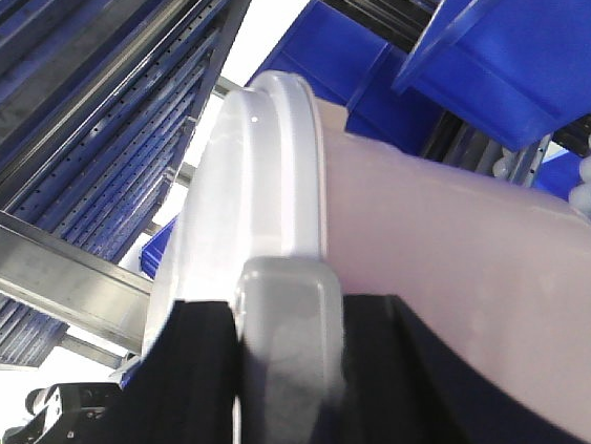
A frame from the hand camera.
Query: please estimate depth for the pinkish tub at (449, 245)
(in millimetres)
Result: 142 millimetres
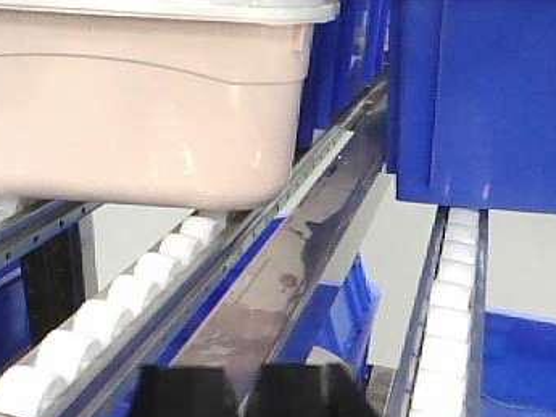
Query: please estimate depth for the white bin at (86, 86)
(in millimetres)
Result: 504 millimetres
